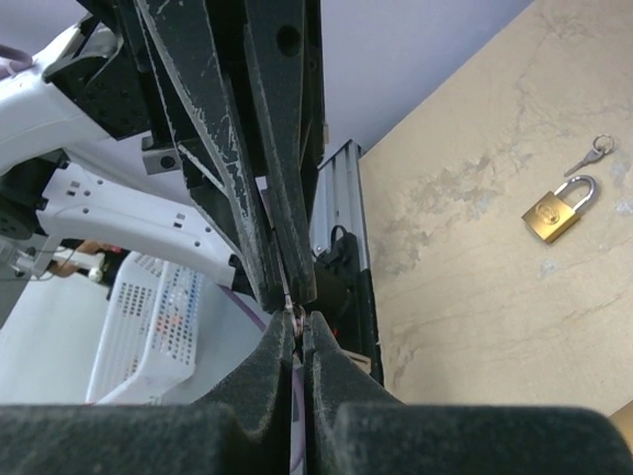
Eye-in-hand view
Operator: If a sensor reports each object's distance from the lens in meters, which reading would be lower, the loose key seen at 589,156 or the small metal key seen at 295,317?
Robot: the small metal key
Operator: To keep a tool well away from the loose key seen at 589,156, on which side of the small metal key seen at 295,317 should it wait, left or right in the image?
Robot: left
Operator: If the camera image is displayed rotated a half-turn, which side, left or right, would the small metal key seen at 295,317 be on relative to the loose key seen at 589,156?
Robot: right
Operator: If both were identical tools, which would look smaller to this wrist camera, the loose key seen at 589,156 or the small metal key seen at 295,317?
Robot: the loose key
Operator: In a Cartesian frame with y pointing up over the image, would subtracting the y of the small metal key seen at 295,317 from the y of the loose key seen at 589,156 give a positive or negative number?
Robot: positive
